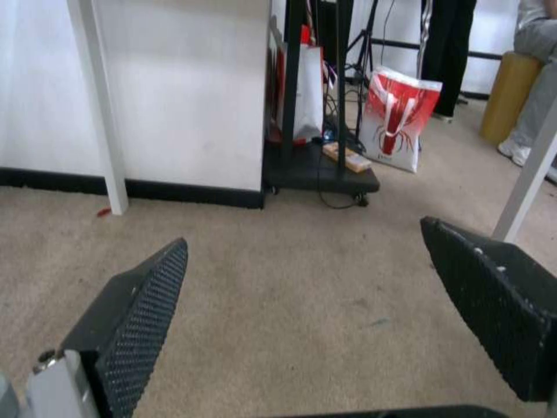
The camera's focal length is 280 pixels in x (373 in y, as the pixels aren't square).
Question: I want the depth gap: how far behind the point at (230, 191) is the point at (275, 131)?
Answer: Taking the point at (230, 191) as the reference, the point at (275, 131) is farther away by 8.6 inches.

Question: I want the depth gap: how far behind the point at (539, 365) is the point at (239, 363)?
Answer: Taking the point at (539, 365) as the reference, the point at (239, 363) is farther away by 18.5 inches.

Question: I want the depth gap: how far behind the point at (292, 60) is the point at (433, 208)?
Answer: Taking the point at (292, 60) as the reference, the point at (433, 208) is farther away by 7.7 inches.

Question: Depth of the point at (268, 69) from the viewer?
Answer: The point at (268, 69) is at a depth of 33.2 inches.

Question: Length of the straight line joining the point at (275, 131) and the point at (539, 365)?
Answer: The point at (539, 365) lies at a distance from the point at (275, 131) of about 43.4 inches.

